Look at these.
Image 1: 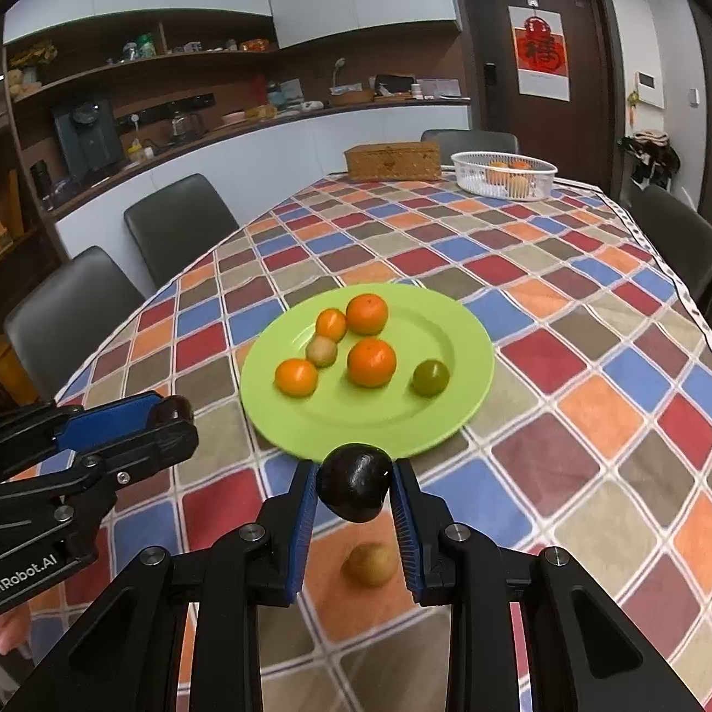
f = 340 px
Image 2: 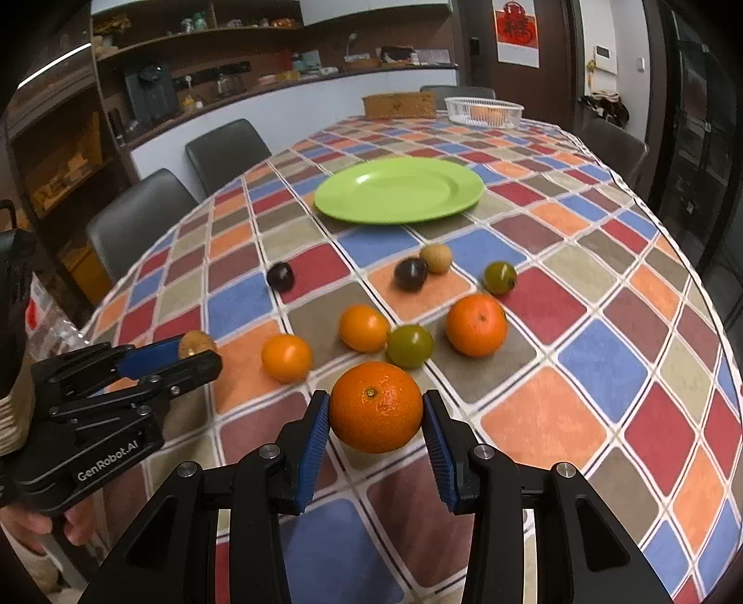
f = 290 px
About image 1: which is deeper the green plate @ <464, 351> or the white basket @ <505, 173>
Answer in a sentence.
I'd go with the white basket.
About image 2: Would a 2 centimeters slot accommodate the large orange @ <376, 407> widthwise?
no
